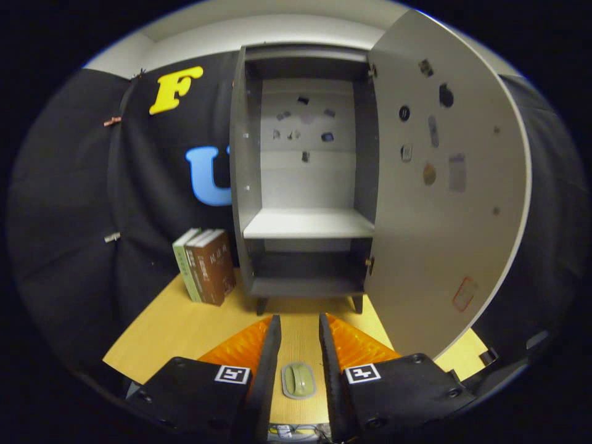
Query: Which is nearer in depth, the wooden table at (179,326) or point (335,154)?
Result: The wooden table at (179,326)
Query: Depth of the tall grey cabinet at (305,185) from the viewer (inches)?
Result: 28.5 inches
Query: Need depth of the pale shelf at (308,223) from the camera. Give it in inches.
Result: 22.4 inches
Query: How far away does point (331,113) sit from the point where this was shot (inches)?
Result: 24.9 inches
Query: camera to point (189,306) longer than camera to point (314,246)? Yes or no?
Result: No
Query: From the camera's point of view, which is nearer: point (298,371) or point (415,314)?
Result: Point (415,314)
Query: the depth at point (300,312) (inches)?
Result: 23.0 inches
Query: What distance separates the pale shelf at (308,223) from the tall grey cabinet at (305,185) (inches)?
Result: 8.7 inches
